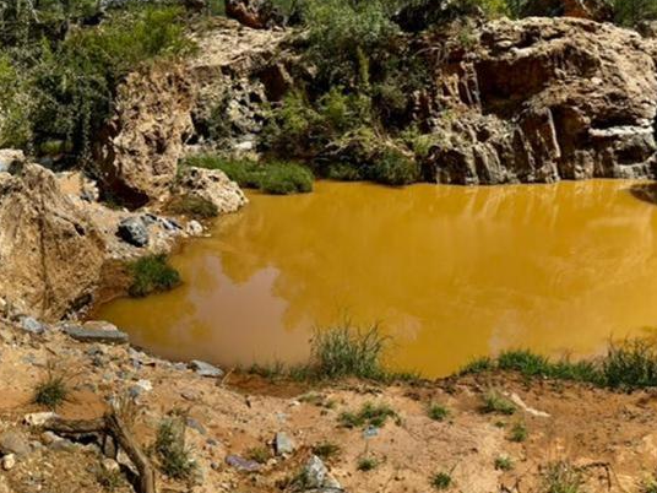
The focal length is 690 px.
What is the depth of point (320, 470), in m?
4.477
